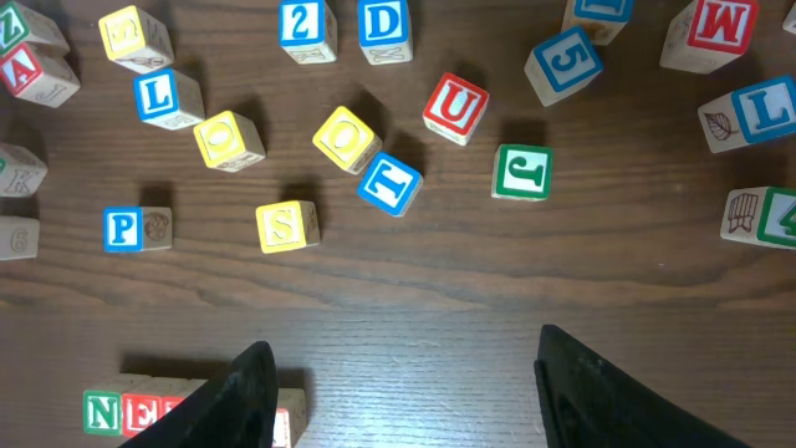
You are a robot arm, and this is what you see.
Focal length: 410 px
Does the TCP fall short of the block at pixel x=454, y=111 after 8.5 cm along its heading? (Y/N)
Y
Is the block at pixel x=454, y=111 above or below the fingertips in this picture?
The block at pixel x=454, y=111 appears above the fingertips in the picture.
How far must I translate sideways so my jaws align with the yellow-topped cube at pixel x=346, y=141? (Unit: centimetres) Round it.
Should be 3 cm left.
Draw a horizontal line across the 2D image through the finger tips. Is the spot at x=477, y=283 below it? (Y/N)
N.
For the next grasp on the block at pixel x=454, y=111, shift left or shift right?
I'd say right.
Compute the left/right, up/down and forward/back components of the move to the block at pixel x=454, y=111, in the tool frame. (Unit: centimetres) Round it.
Move 3 cm right, 3 cm up and 17 cm forward.
